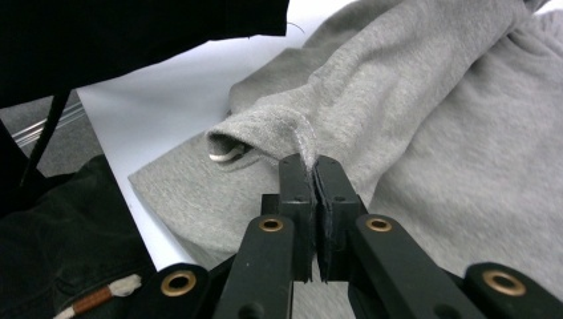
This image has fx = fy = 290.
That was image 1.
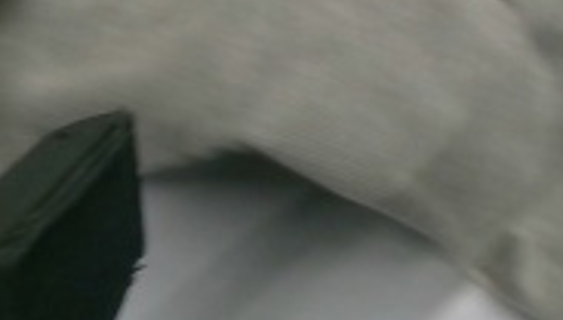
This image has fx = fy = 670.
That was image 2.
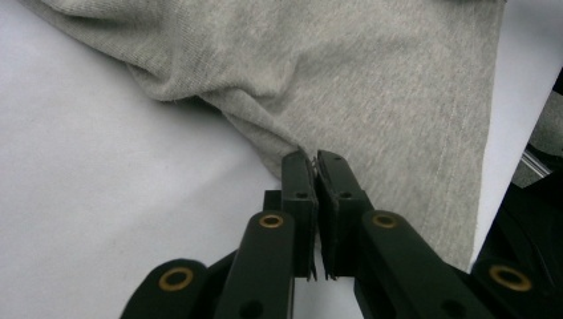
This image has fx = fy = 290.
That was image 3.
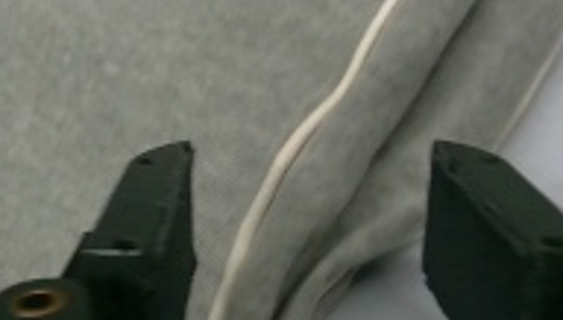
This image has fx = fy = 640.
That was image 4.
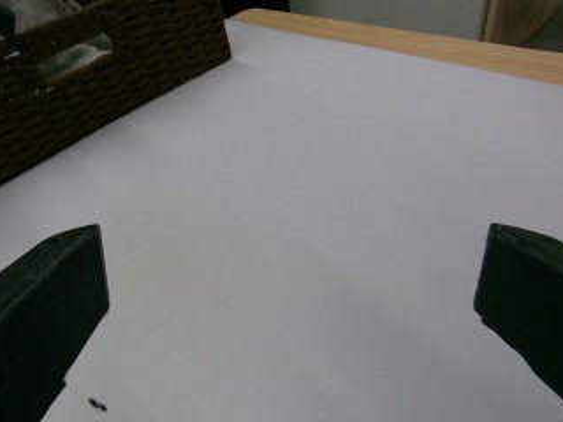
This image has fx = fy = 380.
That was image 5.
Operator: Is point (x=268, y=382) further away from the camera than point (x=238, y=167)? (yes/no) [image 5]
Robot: No
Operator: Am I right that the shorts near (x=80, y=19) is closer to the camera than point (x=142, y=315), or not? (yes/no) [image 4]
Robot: No
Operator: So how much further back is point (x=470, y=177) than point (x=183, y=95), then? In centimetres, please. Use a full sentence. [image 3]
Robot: Seen from the camera, point (x=470, y=177) lies further off than point (x=183, y=95) by about 4.5cm.
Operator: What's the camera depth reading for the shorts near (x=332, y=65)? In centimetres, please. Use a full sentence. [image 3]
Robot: The shorts near (x=332, y=65) have a depth from the camera of 12.7cm.
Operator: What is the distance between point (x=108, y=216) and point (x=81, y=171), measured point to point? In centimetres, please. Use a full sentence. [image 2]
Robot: The segment joining point (x=108, y=216) and point (x=81, y=171) has a length of 0.8cm.
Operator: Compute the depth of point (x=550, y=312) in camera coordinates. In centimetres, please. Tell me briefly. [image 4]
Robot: Point (x=550, y=312) sits 7.2cm from the camera.
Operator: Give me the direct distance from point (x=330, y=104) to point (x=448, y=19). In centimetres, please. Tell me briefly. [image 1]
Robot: The 3D distance between point (x=330, y=104) and point (x=448, y=19) comes to 12.1cm.
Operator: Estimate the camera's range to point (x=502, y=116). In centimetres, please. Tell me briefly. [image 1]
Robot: The camera depth at point (x=502, y=116) is 22.3cm.
